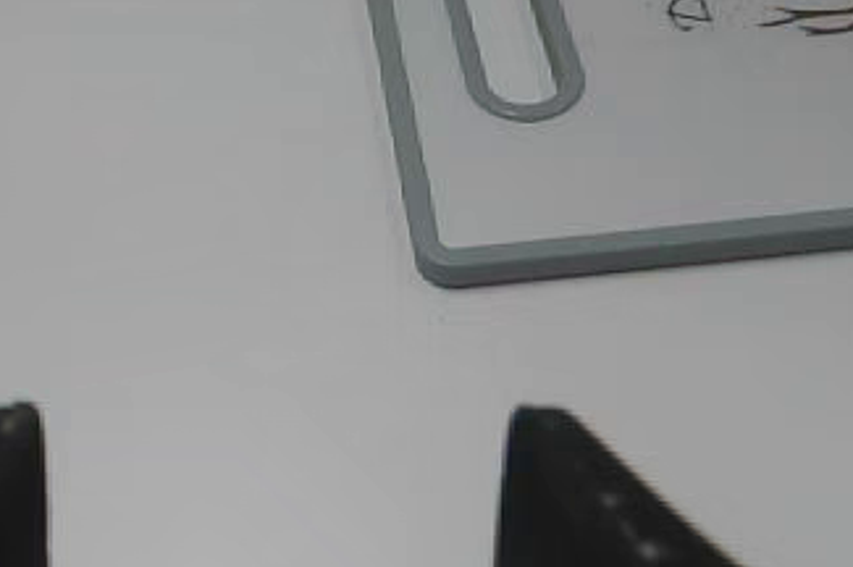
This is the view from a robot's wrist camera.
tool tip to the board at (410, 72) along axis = 0.332m.
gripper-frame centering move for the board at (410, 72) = Right by 0.054m / down by 0.056m.
